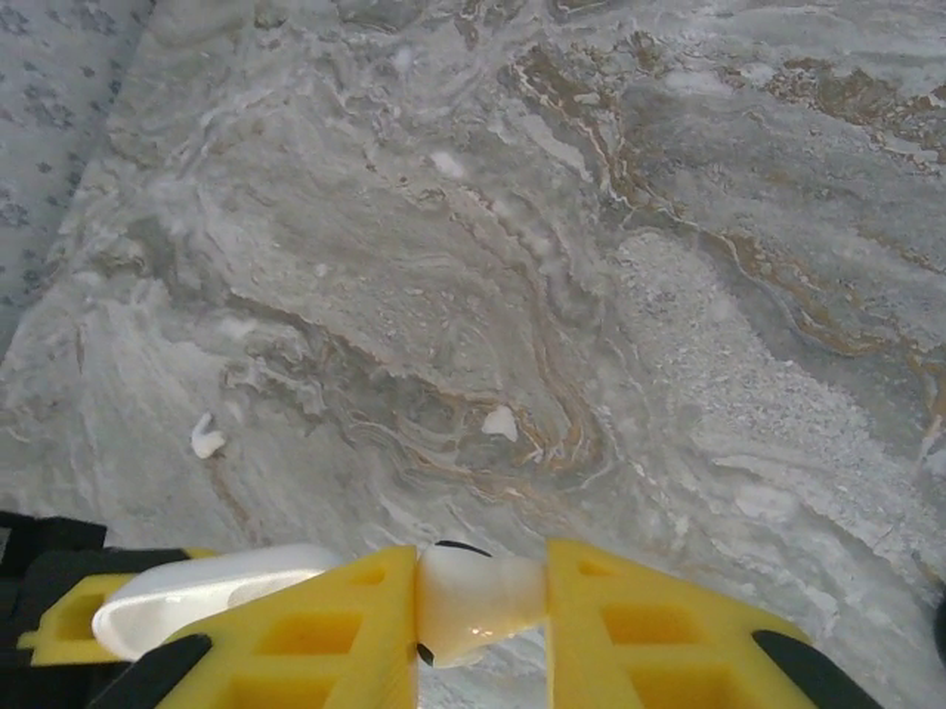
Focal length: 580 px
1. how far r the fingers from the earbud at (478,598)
0.8 centimetres.
